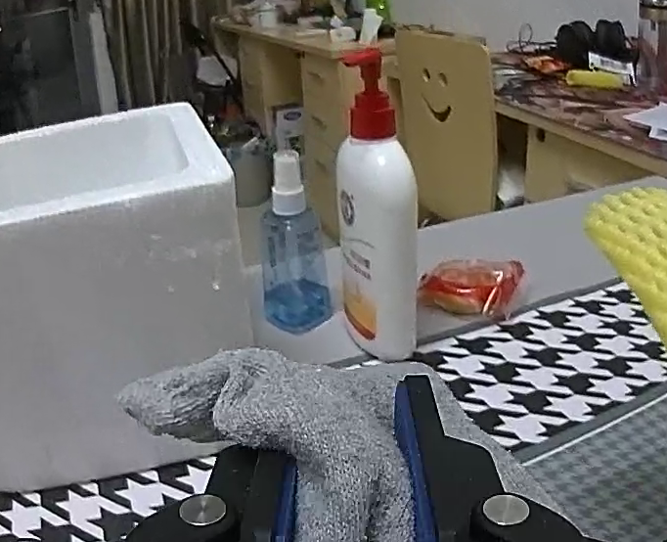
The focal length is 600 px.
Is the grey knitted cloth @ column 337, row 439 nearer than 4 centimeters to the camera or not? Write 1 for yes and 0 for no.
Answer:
0
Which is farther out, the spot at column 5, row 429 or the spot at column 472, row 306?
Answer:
spot at column 472, row 306
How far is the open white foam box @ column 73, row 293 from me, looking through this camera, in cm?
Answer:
25.8
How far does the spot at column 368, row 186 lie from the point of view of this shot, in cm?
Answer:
34.9
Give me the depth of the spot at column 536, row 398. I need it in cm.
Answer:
35.6
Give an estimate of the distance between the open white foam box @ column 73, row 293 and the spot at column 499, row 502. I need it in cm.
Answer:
22.8
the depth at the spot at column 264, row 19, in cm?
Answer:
258.7
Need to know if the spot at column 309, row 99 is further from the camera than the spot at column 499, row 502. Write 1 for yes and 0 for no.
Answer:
1
